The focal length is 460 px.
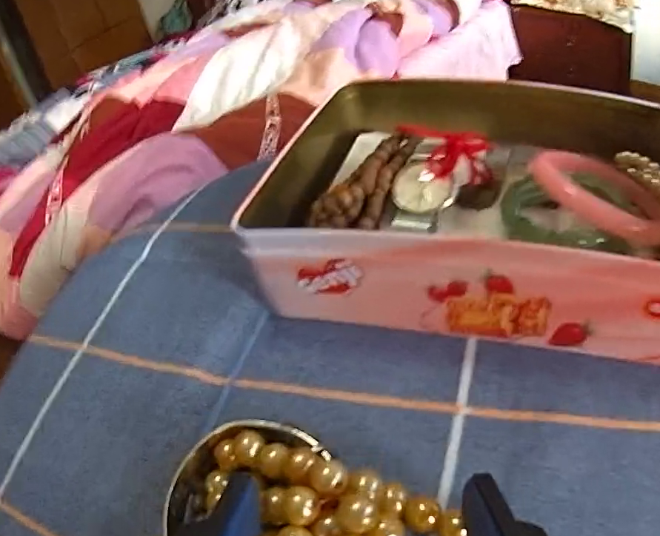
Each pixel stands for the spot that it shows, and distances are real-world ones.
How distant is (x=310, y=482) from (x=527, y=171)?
0.674ft

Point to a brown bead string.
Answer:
(360,191)

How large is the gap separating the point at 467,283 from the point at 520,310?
2.2cm

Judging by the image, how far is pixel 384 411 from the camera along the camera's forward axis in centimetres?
15.1

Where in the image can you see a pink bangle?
(597,191)

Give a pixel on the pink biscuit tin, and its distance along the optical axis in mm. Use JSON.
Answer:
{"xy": [478, 302], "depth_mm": 153}

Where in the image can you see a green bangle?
[545, 220]

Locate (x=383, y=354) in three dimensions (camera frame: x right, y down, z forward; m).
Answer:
(0.020, 0.033, 0.170)

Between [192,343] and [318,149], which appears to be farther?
[318,149]

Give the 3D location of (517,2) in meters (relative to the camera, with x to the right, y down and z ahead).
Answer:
(0.749, -1.183, 1.581)

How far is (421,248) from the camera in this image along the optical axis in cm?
14.6

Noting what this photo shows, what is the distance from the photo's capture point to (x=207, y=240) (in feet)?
0.804

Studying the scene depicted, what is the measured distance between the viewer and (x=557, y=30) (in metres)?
1.562

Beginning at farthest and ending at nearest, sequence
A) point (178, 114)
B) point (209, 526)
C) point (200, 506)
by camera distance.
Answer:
1. point (178, 114)
2. point (200, 506)
3. point (209, 526)

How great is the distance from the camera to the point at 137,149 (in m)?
0.553

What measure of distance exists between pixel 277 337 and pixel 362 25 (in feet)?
2.722

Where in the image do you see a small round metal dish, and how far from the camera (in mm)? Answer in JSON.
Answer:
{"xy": [190, 494], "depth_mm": 130}

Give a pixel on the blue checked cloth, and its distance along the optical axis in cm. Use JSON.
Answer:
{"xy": [627, 494], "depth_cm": 10.4}

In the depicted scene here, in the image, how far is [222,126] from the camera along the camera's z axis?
1.855 ft

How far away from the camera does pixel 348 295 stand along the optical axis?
0.174 metres

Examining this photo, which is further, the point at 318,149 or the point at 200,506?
the point at 318,149

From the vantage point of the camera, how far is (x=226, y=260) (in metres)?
0.230
